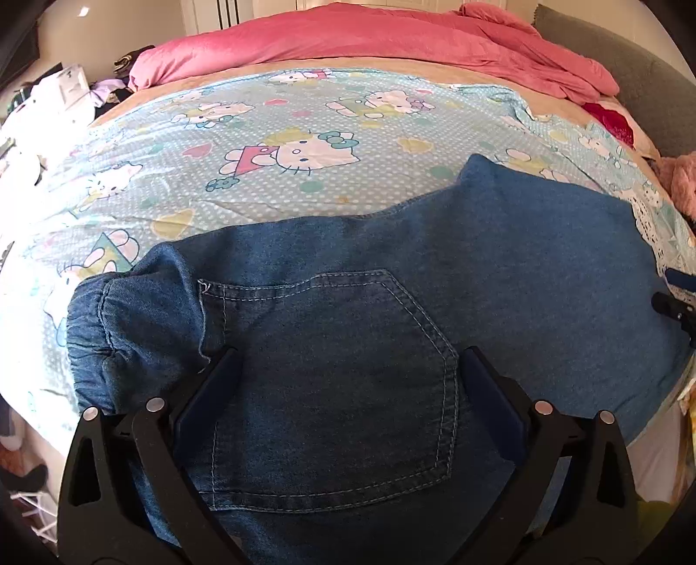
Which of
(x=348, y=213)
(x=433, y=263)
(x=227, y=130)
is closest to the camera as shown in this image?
(x=433, y=263)

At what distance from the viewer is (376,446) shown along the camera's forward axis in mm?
85

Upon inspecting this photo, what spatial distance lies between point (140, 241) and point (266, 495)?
181mm

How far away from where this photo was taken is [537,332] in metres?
0.113

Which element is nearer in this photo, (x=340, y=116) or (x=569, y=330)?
(x=569, y=330)

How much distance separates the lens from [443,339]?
0.110 meters

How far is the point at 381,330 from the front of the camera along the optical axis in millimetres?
110

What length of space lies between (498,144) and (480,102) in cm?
16.3

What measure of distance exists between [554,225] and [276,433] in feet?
0.703

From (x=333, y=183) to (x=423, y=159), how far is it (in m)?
0.086

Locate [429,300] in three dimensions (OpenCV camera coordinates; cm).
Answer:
(3.8, 1.1, 11.9)

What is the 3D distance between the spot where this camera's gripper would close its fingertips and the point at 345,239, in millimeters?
54

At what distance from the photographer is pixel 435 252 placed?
135 millimetres

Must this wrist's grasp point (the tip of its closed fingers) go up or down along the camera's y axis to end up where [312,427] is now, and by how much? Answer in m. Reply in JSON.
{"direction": "down", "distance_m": 0.021}

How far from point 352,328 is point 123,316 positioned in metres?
0.109

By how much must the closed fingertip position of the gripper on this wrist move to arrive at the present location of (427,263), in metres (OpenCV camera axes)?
(0.040, -0.042, 0.000)

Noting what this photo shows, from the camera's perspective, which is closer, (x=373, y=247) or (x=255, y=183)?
(x=373, y=247)

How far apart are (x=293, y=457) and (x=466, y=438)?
68 millimetres

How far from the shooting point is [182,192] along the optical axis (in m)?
0.185

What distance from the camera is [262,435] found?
0.085 m

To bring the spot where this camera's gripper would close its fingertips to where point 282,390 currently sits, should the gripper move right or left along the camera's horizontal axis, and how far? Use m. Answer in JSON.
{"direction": "left", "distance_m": 0.025}

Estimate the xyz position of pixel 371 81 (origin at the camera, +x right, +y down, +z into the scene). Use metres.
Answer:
(0.037, -0.304, 0.333)

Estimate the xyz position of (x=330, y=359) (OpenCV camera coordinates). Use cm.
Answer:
(-0.7, 3.2, 10.2)

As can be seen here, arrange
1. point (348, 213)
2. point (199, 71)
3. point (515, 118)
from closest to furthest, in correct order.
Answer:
1. point (348, 213)
2. point (515, 118)
3. point (199, 71)

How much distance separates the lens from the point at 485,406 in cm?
8.0

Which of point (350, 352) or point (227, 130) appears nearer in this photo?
point (350, 352)

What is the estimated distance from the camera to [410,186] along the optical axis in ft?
0.616
